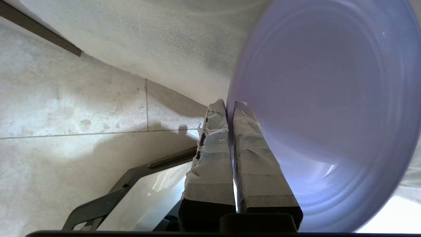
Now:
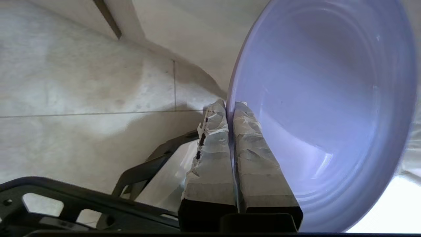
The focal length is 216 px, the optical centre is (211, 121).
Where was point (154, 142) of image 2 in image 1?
[124, 165]
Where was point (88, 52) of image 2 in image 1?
[49, 68]
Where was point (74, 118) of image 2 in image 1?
[33, 141]
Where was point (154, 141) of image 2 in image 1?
[124, 164]
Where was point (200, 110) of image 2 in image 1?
[176, 130]
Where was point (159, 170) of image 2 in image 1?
[115, 206]
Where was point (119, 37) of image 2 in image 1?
[79, 54]
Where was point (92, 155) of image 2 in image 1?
[54, 181]
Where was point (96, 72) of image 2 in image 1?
[58, 90]
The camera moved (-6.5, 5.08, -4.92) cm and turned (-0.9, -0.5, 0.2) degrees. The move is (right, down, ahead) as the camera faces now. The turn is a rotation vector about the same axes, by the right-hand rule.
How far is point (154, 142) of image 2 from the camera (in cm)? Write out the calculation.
Match in image 1: (124, 165)
Lens distortion: small
Corrected for the turn = (124, 165) rotated by (0.9, 0.5, -0.2) degrees = (127, 162)
Shift in x = 127 − 154 = -27 px
Pixels from centre = 127 − 211 = -84 px
Depth = (focal length × move right − pixels from centre × move ahead) / shift = (216 × (-6.5) − (-84) × (-4.92)) / (-27) = (-1404 − 413.28) / (-27) = -1817.28 / (-27) = 67.3 cm
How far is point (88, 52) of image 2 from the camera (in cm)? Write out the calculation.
Match in image 1: (49, 68)
Lens distortion: small
Corrected for the turn = (49, 68) rotated by (0.9, 0.5, -0.2) degrees = (51, 65)
Shift in x = 51 − 88 = -37 px
Pixels from centre = 51 − 211 = -160 px
Depth = (focal length × move right − pixels from centre × move ahead) / shift = (216 × (-6.5) − (-160) × (-4.92)) / (-37) = (-1404 − 787.2) / (-37) = -2191.2 / (-37) = 59.2 cm
